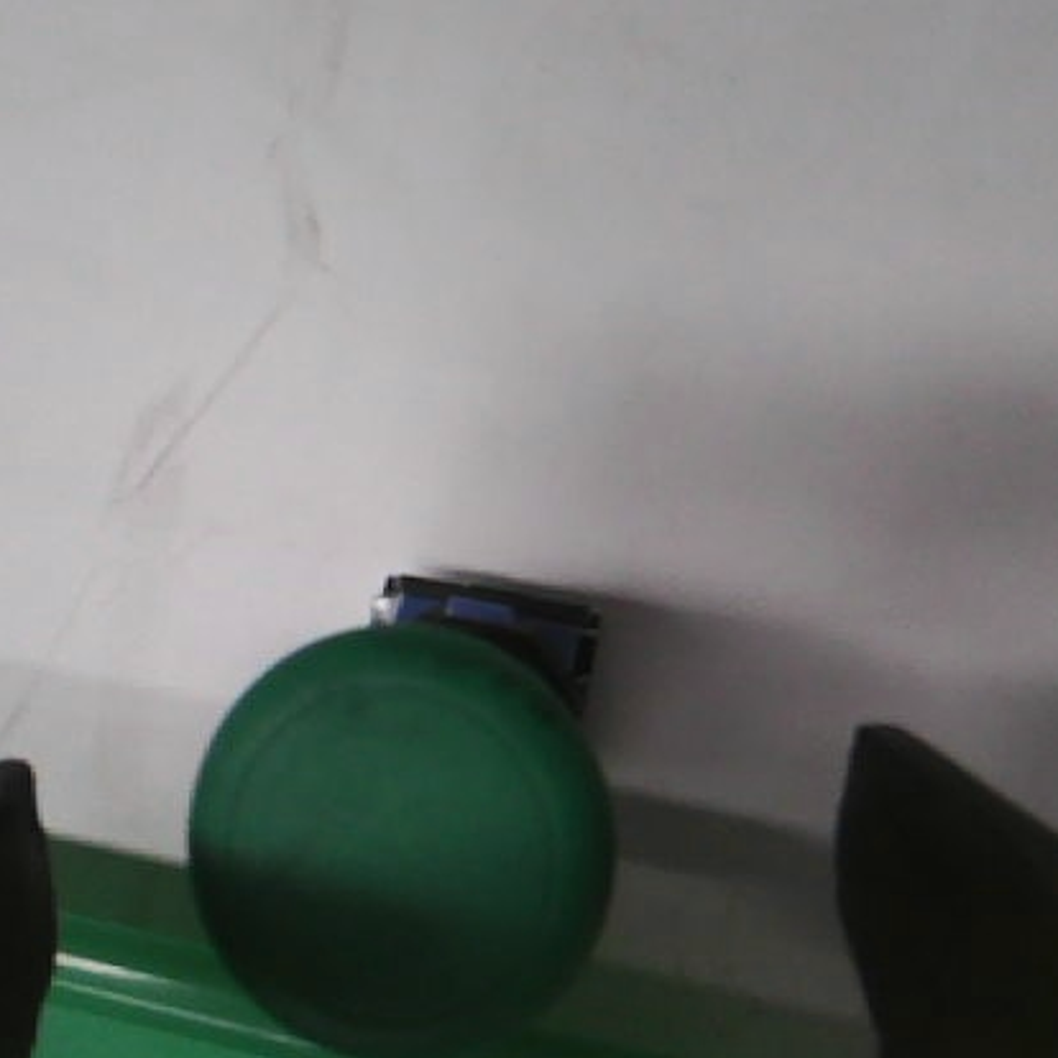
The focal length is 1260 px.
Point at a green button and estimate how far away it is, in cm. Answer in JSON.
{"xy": [402, 844], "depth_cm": 11.3}
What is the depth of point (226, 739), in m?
0.118
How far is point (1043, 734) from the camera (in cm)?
17.8
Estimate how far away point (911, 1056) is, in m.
0.105
